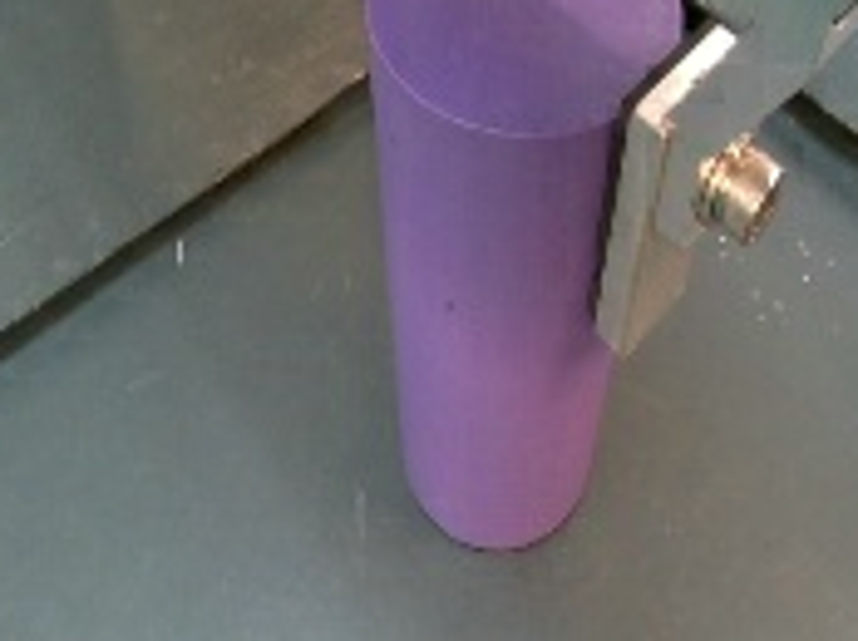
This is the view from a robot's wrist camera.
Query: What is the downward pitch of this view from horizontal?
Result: 53°
